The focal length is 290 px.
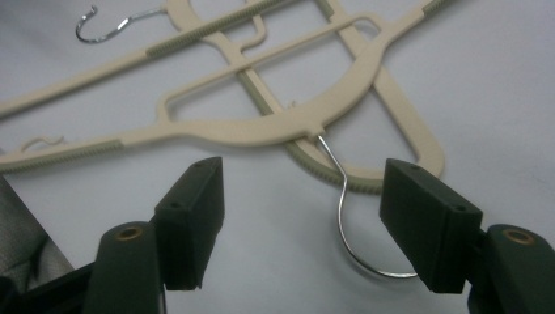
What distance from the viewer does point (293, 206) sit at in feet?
0.467

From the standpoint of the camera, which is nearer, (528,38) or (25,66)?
(528,38)

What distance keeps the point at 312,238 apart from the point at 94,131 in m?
0.157

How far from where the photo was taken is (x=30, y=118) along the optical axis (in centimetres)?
20.2

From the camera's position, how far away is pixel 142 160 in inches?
6.70

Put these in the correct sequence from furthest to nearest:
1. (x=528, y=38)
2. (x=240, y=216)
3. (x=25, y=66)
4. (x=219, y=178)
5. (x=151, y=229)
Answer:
1. (x=25, y=66)
2. (x=528, y=38)
3. (x=240, y=216)
4. (x=219, y=178)
5. (x=151, y=229)

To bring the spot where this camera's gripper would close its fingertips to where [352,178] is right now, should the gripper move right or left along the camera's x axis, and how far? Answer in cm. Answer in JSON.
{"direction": "right", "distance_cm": 2.9}

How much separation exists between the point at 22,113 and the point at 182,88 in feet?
0.407

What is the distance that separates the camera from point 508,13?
0.593 feet

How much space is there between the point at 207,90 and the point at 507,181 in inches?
6.78

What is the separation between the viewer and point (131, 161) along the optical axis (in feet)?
0.561

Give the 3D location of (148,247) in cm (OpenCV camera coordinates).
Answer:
(-2.7, 1.9, 6.0)

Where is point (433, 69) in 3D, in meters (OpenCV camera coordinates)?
(0.093, -0.052, 0.168)

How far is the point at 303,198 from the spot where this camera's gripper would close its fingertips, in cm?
3.5

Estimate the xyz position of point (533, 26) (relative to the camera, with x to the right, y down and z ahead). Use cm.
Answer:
(15.6, -7.9, 17.3)

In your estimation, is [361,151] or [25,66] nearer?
[361,151]

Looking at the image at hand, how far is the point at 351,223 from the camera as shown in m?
0.134

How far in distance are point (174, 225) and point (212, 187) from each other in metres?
0.022

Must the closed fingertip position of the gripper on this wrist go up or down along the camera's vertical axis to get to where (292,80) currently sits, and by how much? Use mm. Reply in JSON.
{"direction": "up", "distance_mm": 55}

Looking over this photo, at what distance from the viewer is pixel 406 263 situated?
0.122 m

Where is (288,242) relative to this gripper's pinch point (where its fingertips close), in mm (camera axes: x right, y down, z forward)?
(-3, 34, 22)

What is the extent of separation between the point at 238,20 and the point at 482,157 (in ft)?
0.589

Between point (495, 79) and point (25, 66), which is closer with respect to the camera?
point (495, 79)

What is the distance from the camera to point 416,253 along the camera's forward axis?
0.078m

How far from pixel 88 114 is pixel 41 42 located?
113 mm

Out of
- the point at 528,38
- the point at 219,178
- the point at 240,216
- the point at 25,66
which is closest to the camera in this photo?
the point at 219,178

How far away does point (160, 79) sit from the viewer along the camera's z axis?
200 mm
